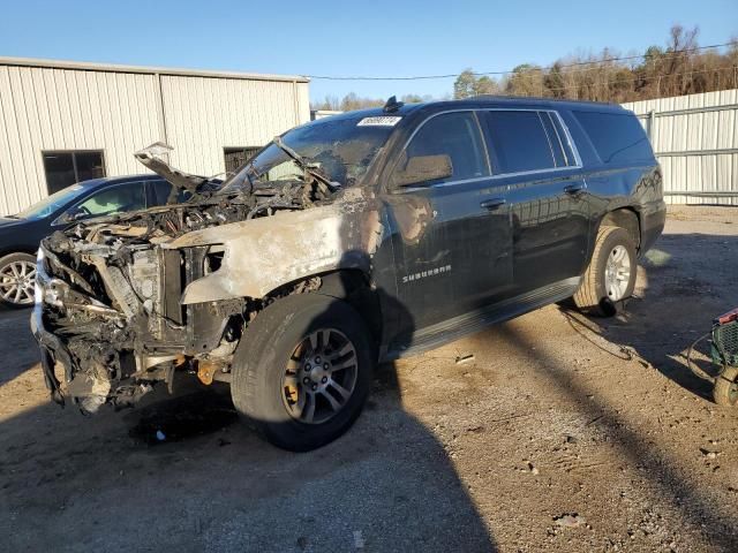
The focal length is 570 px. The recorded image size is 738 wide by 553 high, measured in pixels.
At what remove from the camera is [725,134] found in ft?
48.9

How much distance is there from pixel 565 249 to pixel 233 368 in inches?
125

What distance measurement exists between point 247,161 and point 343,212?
72.0 inches

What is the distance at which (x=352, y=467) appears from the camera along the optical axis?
10.6 feet

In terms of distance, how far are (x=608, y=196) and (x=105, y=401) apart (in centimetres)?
459

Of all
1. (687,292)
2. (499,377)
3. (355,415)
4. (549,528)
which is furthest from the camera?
(687,292)

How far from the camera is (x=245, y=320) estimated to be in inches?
137

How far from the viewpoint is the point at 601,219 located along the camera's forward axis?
5402 mm

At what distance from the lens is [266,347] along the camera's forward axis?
10.4ft

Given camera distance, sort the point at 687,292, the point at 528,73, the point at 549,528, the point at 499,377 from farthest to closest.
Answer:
the point at 528,73 > the point at 687,292 > the point at 499,377 > the point at 549,528

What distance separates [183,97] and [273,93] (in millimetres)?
2783

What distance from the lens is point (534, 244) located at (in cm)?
467

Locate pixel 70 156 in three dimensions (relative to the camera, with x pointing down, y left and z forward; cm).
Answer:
(-284, 702, 1344)

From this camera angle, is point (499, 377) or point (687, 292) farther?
point (687, 292)

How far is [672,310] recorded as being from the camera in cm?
594

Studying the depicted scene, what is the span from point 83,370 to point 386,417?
1.87 metres

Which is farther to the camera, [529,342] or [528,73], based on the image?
[528,73]

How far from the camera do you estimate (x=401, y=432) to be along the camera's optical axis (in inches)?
142

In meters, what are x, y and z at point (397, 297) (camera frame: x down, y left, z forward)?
(0.14, -0.19, 3.74)

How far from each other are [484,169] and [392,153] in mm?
873

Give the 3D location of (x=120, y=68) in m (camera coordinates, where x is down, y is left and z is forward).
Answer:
(-4.99, 5.96, 13.68)

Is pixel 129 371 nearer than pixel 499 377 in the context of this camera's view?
Yes

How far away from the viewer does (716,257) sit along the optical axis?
8.52 metres
